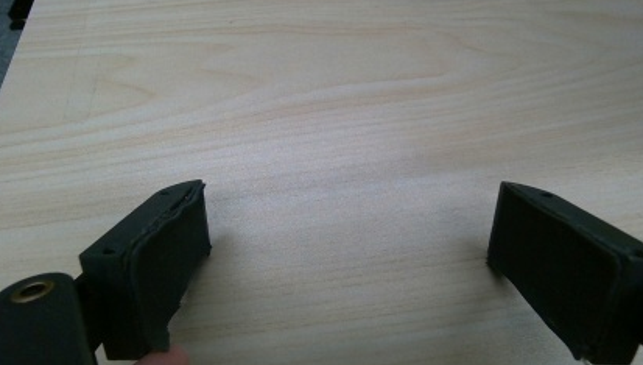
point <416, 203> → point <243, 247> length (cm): 5.6
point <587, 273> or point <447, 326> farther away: point <447, 326>
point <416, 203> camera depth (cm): 10.9
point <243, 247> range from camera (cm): 10.3
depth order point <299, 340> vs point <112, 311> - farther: point <299, 340>
